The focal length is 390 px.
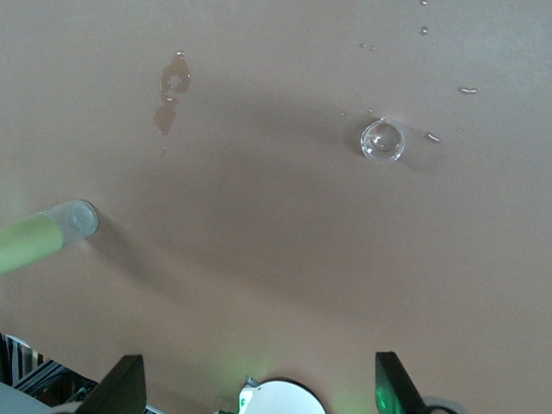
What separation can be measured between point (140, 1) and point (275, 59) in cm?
22.3

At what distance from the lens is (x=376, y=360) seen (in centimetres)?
14.5

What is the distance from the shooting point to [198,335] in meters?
0.735

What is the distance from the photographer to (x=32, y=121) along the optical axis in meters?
0.716

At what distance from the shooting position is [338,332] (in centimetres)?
63.4

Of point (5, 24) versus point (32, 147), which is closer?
point (5, 24)

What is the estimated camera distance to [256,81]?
1.825ft

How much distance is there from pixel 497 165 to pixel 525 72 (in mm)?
112

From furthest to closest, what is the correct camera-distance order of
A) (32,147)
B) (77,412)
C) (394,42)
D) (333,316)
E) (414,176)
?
(32,147) → (333,316) → (414,176) → (394,42) → (77,412)

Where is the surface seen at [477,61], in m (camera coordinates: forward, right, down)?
(0.459, 0.239, -0.173)

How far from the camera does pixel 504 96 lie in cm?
46.0

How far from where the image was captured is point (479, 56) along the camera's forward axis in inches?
17.99

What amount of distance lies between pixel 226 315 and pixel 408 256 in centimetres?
33.5

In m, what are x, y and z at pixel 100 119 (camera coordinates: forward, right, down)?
(0.664, -0.292, -0.147)

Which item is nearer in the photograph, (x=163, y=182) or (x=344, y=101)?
(x=344, y=101)

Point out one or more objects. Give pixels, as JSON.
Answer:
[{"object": "glass", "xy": [383, 141]}]

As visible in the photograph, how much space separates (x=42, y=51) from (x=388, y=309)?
70.2 cm

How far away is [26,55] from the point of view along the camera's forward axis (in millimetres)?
676
